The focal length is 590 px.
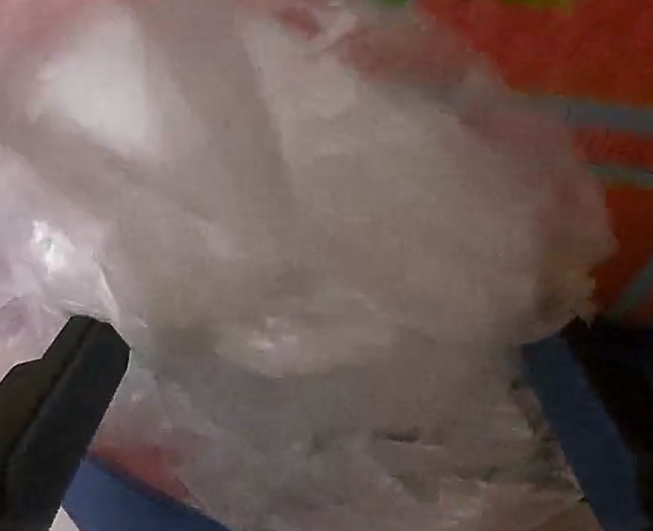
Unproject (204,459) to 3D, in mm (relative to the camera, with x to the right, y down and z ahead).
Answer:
(-23, 38, 108)

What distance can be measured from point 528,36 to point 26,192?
8.4 cm

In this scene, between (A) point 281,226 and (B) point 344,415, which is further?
(B) point 344,415

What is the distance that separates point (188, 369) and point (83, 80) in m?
0.06

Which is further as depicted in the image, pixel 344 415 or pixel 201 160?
pixel 344 415

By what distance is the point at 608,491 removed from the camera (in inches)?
2.90

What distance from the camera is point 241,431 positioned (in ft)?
0.36

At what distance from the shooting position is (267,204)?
0.272ft

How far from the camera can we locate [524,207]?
8.1 centimetres

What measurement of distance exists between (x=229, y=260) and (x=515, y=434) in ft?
0.21

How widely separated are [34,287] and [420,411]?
3.10 inches

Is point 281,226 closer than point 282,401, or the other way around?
point 281,226

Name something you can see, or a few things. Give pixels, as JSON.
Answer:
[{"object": "crumpled clear plastic bag", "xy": [252, 172]}]

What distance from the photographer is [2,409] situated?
0.253ft

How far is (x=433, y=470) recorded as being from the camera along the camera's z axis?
11.0 cm

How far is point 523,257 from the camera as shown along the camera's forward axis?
87 mm

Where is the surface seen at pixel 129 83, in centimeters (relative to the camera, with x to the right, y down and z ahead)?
(-2.7, -2.4, 7.5)

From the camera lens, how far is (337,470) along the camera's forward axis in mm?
109
